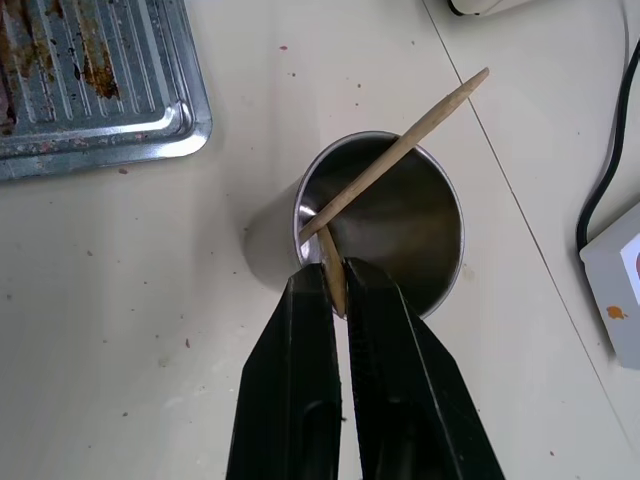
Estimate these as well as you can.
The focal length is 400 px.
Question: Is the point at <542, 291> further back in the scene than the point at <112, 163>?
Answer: Yes

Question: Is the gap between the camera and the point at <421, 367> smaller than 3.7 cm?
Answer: No

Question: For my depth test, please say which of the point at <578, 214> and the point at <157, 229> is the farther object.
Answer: The point at <578, 214>

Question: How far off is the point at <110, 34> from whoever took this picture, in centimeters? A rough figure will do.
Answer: 18 cm

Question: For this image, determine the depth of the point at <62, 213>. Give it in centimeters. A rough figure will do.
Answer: 17 cm

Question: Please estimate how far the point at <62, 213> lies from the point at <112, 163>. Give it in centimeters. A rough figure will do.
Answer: 3 cm

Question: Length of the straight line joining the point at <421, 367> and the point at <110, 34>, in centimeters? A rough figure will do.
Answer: 19 cm

